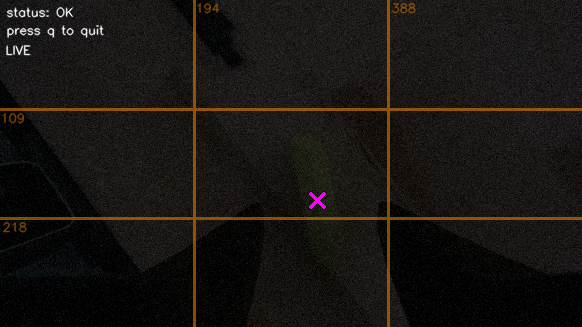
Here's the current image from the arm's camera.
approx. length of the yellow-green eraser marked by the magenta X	5.8 cm
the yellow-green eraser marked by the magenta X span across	1.3 cm
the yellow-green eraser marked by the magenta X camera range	11.3 cm
